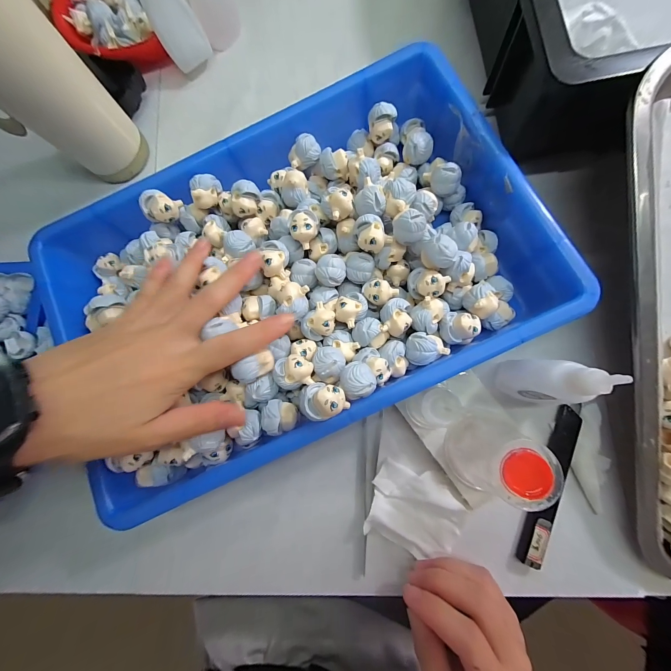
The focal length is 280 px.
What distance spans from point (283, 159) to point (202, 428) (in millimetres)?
236

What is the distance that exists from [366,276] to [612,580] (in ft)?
0.962

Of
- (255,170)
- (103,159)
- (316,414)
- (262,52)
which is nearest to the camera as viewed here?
(316,414)

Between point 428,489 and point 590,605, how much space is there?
52.1cm

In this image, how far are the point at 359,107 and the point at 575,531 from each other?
1.261ft

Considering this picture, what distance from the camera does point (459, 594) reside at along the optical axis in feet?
0.591

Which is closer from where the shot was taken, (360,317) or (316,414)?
(316,414)

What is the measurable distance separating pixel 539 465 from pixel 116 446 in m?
0.238

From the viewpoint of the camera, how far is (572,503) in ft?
0.713

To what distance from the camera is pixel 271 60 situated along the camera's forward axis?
0.315 m

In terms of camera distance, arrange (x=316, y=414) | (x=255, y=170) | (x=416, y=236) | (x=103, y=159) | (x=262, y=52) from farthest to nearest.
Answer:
1. (x=262, y=52)
2. (x=103, y=159)
3. (x=255, y=170)
4. (x=416, y=236)
5. (x=316, y=414)

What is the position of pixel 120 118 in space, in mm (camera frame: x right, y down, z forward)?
(-212, -214, 278)

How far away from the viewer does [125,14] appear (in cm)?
30.6

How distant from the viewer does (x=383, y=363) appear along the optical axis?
0.201m

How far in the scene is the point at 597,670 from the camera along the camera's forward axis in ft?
1.401

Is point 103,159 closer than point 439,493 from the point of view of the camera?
No

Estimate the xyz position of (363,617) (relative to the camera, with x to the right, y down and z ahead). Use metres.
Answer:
(0.031, 0.307, 0.307)

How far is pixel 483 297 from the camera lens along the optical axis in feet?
0.684

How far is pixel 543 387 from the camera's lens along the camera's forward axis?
187 millimetres

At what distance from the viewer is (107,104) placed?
0.264m

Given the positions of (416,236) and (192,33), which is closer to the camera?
(416,236)

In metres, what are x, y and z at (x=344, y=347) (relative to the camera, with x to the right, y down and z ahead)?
(0.007, 0.009, 0.212)

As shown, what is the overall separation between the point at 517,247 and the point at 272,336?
0.202m
